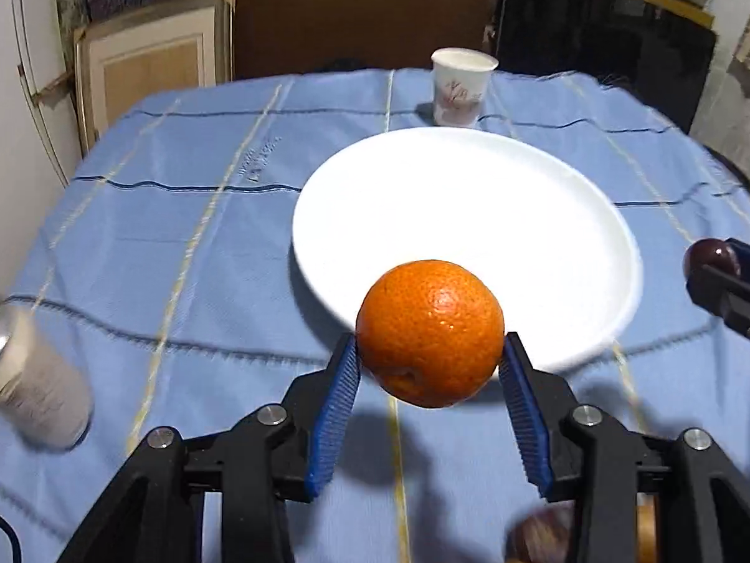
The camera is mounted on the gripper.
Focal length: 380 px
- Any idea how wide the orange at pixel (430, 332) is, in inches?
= 1.7
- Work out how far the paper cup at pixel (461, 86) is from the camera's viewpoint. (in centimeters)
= 38.9
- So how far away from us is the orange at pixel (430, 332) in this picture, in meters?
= 0.099
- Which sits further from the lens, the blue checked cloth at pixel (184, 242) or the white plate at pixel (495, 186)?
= white plate
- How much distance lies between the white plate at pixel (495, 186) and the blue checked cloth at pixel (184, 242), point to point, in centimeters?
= 27.5
